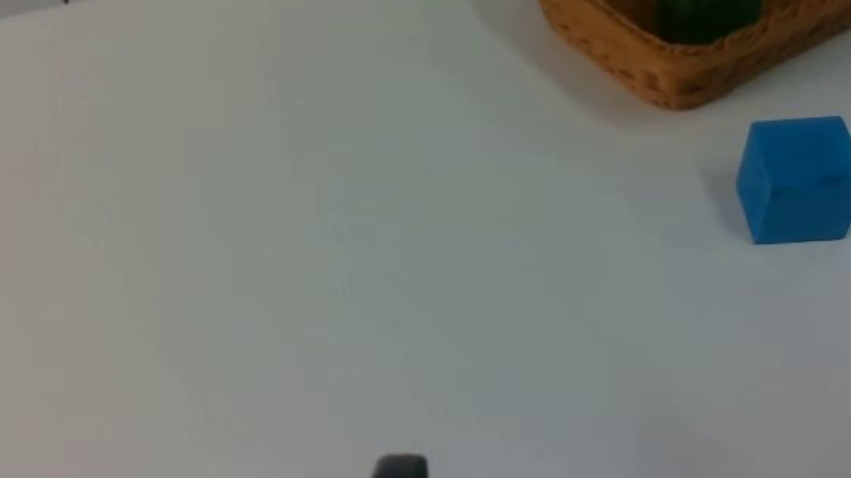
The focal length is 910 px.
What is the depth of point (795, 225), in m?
0.50
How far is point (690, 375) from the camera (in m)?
0.46
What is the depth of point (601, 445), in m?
0.44
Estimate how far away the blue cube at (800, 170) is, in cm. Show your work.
Real size ≈ 6.7 cm
Edges: (797, 119), (805, 241)
Size in the image = √((805 - 797)² + (241 - 119)²) = 122 px
Distance = focal length · real size / size in the image = 910 · 6.7 / 122 = 50.0 cm
